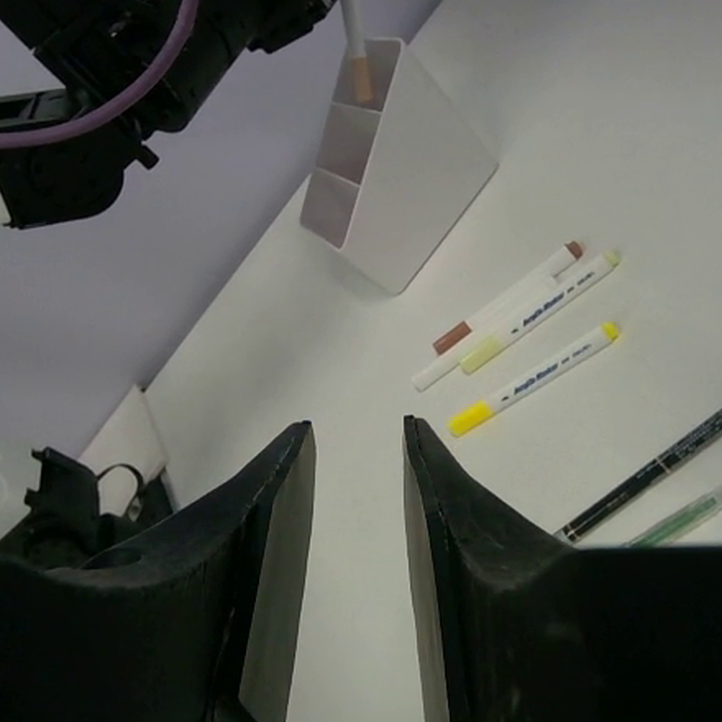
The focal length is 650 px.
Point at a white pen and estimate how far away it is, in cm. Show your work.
Position in the image: (543, 304)
Edges: (459, 365), (615, 252)
Size in the image = √((615 − 459)² + (365 − 252)²) = 193 px
Real size ≈ 12.5 cm
Distance = focal length × real size / size in the image = 650 × 12.5 / 193 = 42.1 cm
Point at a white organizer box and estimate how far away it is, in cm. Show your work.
Position in the image: (401, 168)
Edges: (324, 241), (440, 90)
Size in the image = √((440 − 324)² + (241 − 90)²) = 190 px
Real size ≈ 14.8 cm
Distance = focal length × real size / size in the image = 650 × 14.8 / 190 = 50.6 cm
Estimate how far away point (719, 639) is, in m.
0.031
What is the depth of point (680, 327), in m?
0.356
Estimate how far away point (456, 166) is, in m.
0.512
